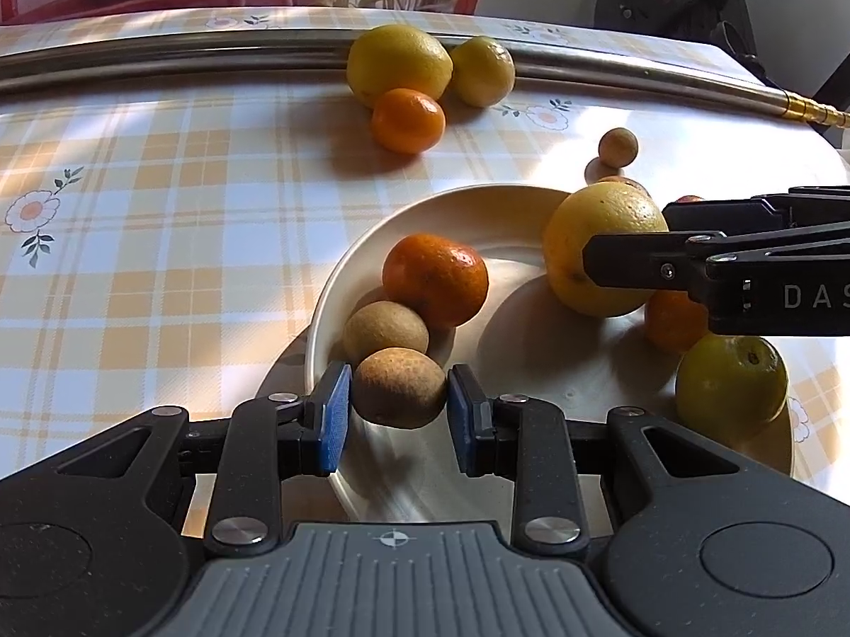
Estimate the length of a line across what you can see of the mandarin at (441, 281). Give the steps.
Actual size ≈ 3.8 cm
Endpoints: (394, 247), (480, 309)
Size in pixels = √((480 − 394)² + (309 − 247)²) = 106 px
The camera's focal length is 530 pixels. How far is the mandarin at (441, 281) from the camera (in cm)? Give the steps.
Distance from the camera = focal length × actual size ÷ size in pixels = 530 × 3.8 ÷ 106 = 19.0 cm
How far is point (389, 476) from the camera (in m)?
0.159
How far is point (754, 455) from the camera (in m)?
0.167
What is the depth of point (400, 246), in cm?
19.2
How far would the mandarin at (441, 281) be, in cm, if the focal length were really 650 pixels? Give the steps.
Distance from the camera = focal length × actual size ÷ size in pixels = 650 × 3.8 ÷ 106 = 23.3 cm
